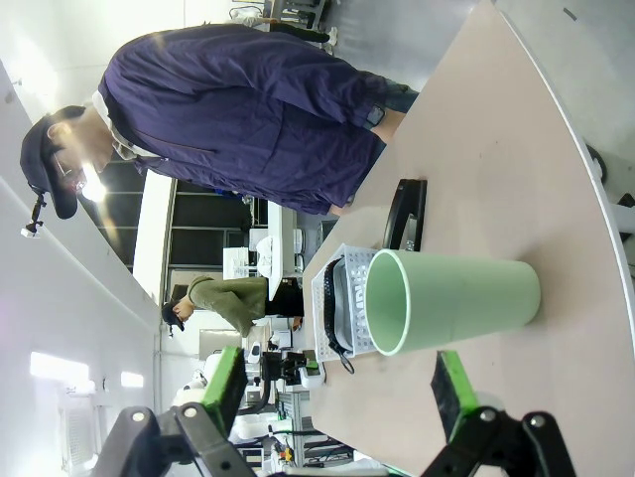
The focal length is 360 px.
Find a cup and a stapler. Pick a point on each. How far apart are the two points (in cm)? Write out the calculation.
Cup: at (450, 299), depth ≈ 25.7 cm
Stapler: at (406, 214), depth ≈ 51.8 cm
Gap in the image plane ≈ 9.3 cm
Depth gap = 51.8 − 25.7 = 26.1 cm
Total distance = √(gap in the image plane² + depth gap²) = √(9.3² + 26.1²) = 27.7 cm
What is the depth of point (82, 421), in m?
2.255
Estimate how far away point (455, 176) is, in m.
0.443
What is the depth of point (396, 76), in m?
2.209
